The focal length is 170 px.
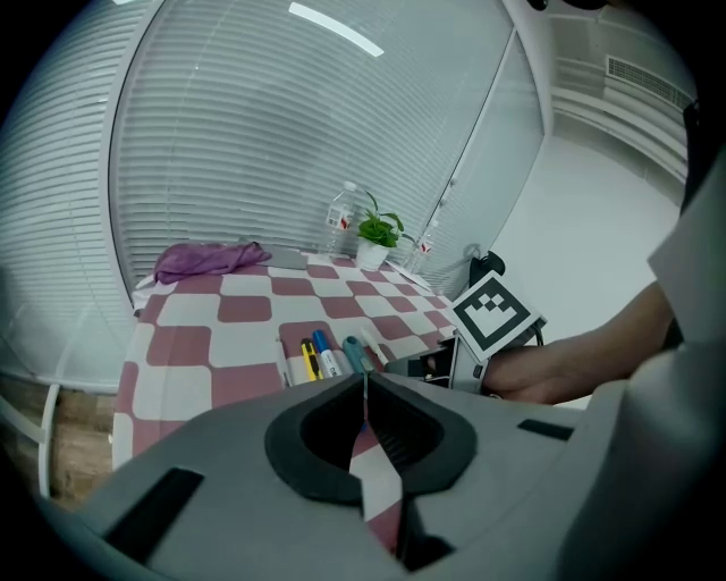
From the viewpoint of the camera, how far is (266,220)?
0.425 meters

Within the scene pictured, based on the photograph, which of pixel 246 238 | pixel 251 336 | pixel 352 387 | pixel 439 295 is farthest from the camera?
pixel 439 295

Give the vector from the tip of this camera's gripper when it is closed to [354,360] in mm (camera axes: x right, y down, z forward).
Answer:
(-22, 50, 128)

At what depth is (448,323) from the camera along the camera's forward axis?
45.7 cm

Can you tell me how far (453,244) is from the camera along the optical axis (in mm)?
1019

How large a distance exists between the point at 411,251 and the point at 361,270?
0.818 feet

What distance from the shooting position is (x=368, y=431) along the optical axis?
0.544 feet

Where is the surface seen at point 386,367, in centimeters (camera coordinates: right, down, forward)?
(3.0, 10.5, 21.8)

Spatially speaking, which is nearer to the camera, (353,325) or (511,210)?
(353,325)

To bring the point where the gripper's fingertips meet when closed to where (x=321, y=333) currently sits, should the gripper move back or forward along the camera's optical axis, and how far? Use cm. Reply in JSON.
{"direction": "forward", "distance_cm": 14.3}

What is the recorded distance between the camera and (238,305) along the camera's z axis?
243mm

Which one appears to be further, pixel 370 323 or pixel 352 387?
pixel 370 323

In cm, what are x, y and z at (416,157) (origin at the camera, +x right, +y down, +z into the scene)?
(19.7, -49.6, 52.9)

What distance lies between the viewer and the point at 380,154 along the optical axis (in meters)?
0.468

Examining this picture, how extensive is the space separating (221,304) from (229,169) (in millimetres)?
337

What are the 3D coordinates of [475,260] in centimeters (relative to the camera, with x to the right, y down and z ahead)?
(95.9, -25.2, 130.5)

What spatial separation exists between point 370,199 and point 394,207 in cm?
12.1

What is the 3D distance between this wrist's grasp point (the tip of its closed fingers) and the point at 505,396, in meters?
0.131

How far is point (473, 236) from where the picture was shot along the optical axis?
1110mm

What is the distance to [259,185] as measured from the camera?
362mm

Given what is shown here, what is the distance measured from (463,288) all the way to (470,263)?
37.6 centimetres

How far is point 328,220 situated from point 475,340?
1.418ft

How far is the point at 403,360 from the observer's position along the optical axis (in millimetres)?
197

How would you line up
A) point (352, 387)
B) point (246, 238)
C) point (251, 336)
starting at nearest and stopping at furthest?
1. point (352, 387)
2. point (251, 336)
3. point (246, 238)

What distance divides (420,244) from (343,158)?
399 millimetres

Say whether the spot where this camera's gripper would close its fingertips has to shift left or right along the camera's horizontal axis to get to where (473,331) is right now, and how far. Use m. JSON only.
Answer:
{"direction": "right", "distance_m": 0.090}

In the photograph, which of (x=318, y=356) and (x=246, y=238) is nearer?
(x=318, y=356)
